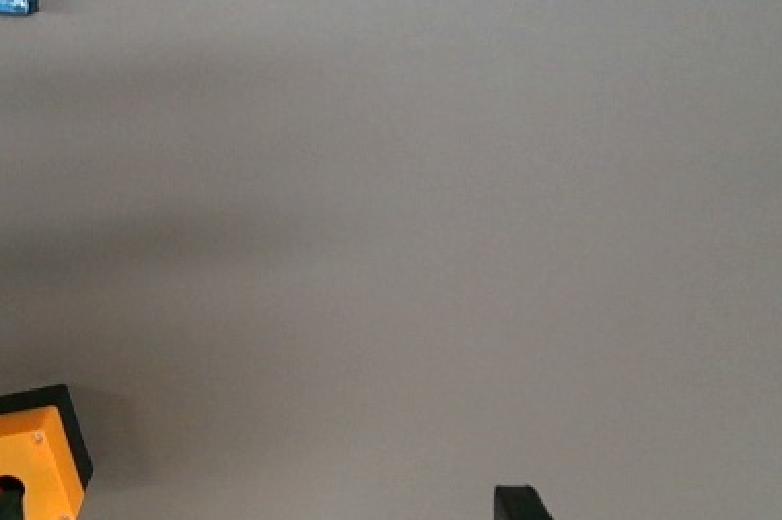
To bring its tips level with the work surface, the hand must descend 390 millimetres.
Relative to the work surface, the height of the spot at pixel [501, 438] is 0 millimetres.
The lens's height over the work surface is 531 millimetres.
